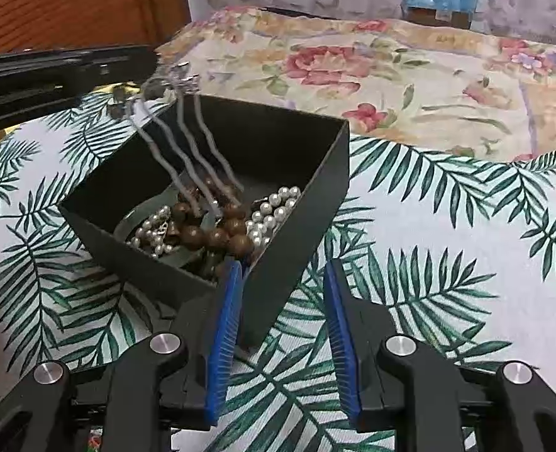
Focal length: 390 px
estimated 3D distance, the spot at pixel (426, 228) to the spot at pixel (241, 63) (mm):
1005
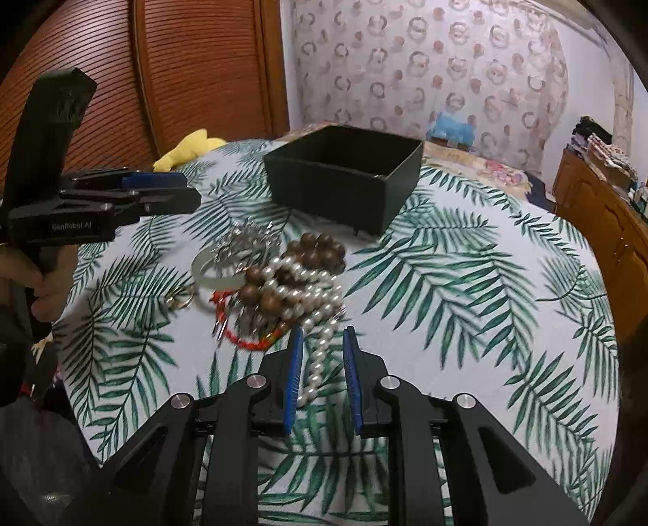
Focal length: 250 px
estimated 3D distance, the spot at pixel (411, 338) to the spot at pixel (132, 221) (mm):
193
